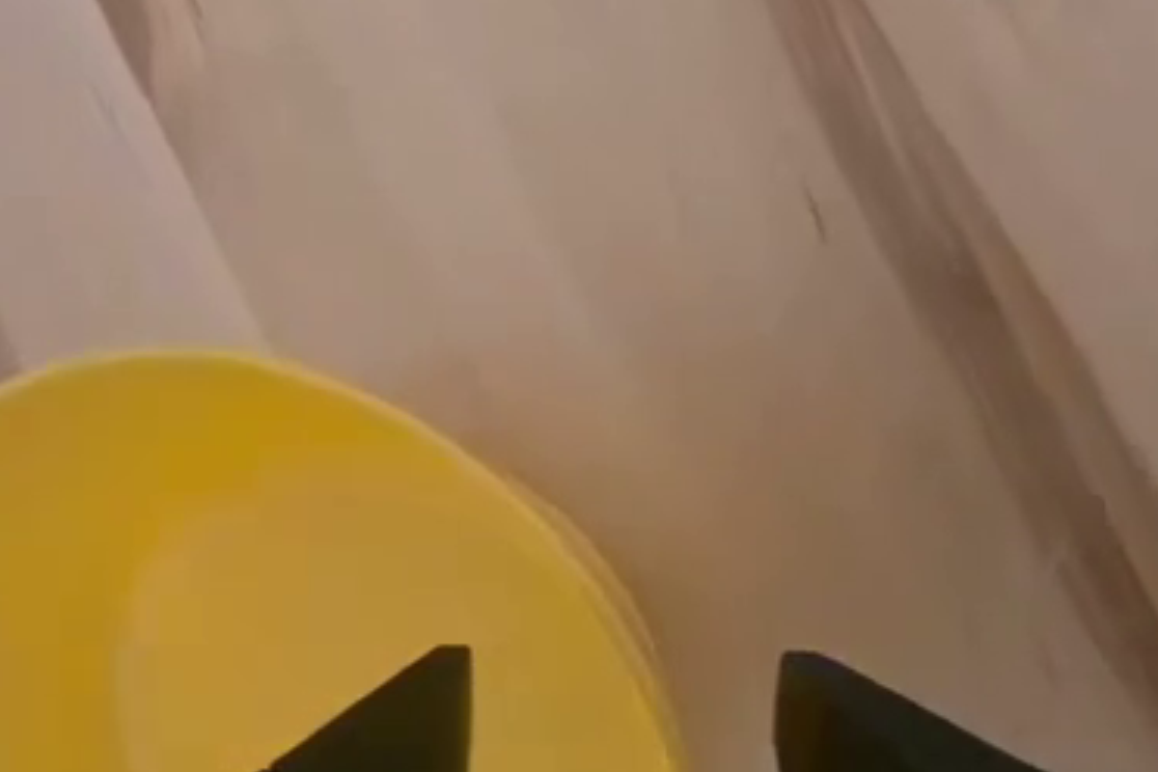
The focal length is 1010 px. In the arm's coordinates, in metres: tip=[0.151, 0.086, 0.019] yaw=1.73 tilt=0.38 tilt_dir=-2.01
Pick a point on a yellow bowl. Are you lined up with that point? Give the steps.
Yellow bowl: pixel (178, 540)
Where the gripper would land: (700, 610)
Offset right in the image ≈ -0.086 m
Offset up in the image ≈ 0.006 m
Image right, in the arm's axes = (cos(yaw), sin(yaw)) = (cos(1.73), sin(1.73)) = (-0.159, 0.987)
Image up, in the arm's axes = (-sin(yaw), cos(yaw)) = (-0.987, -0.159)
Move = offset right × image right + offset up × image up = -0.086 × (-0.159, 0.987) + 0.006 × (-0.987, -0.159) = (0.008, -0.086) m
Target = tip + move = (0.151, 0.086) + (0.008, -0.086) = (0.159, 0.000) m
Length of the move = √(0.008² + (-0.086)²) = 0.086 m
Lined up (within 0.02 m)? 0.086 ≥ 0.02, so no
